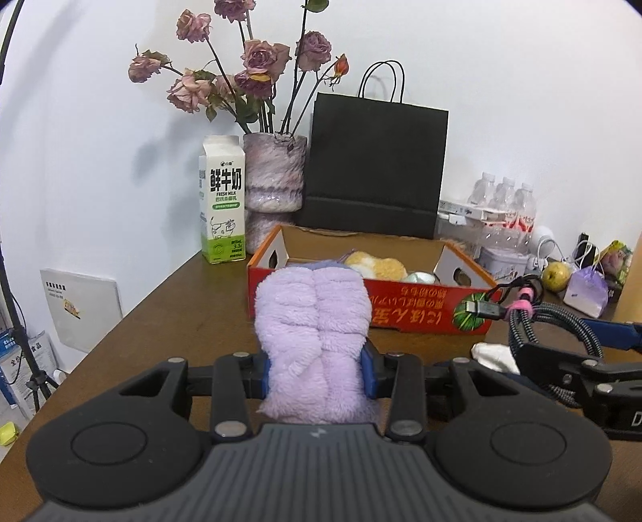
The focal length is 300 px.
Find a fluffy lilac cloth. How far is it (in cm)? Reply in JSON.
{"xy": [313, 321], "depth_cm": 13.0}
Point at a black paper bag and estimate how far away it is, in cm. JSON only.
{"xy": [373, 169], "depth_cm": 52.3}
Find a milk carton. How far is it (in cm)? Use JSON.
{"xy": [223, 205], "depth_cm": 50.4}
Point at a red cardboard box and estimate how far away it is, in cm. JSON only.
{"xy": [401, 313], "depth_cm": 35.3}
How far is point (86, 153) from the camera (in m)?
0.616
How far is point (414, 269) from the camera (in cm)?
56.8
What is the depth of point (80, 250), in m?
0.719
